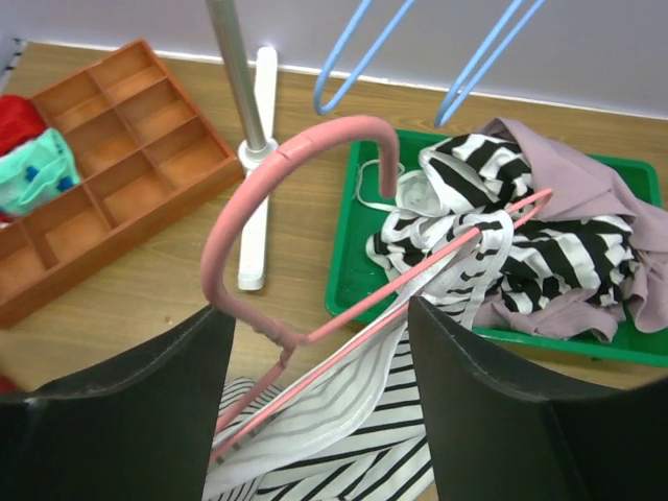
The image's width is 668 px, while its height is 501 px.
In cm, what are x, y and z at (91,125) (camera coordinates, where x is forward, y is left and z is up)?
(54.6, 33.1, 17.1)

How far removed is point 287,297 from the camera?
50.3 cm

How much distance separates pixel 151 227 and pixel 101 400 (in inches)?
19.41

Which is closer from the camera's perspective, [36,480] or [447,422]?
[36,480]

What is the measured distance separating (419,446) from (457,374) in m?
0.351

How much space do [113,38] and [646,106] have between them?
816 millimetres

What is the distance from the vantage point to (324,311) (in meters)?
0.497

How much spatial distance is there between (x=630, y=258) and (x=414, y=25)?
385 mm

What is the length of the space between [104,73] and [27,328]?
1.209 feet

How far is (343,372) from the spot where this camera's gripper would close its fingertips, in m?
0.181

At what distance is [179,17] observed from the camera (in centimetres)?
58.6

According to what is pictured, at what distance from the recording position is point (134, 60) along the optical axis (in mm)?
602

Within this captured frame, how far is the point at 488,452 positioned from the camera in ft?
0.230

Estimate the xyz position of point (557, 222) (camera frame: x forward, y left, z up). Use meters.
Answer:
(0.452, -0.246, 0.033)

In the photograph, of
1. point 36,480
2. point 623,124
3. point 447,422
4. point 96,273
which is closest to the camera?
point 36,480

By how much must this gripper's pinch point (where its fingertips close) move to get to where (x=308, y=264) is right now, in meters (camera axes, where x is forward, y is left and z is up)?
(0.369, 0.030, 0.005)

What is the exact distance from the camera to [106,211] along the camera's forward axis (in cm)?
52.3

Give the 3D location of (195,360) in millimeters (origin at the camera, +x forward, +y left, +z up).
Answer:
(107, 37, -28)

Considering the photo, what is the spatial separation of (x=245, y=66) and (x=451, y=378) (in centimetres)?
39.3

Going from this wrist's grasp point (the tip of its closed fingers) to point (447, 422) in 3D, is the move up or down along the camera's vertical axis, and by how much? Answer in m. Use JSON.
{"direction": "down", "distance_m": 0.021}

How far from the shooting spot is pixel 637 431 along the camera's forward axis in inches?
1.57

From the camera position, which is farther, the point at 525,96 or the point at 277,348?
the point at 525,96

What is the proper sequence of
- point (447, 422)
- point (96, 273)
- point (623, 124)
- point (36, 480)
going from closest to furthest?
point (36, 480)
point (447, 422)
point (96, 273)
point (623, 124)

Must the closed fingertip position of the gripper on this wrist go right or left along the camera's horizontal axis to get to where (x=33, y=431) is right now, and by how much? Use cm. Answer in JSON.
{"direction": "left", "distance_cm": 3.3}

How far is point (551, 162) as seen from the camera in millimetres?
427

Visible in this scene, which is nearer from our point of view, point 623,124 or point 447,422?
point 447,422

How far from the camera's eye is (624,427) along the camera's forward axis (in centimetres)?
4.1
